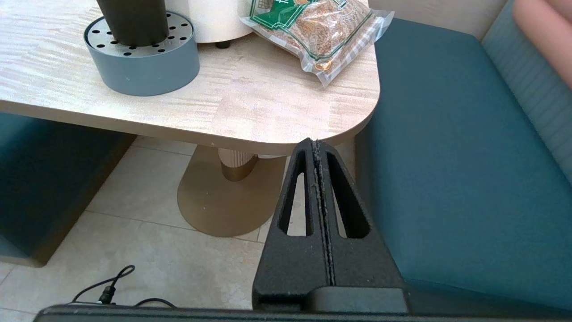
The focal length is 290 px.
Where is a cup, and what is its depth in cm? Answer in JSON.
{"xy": [134, 20], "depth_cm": 29.6}
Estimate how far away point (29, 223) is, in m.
0.741
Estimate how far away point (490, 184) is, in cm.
65.5
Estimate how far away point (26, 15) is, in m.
0.454
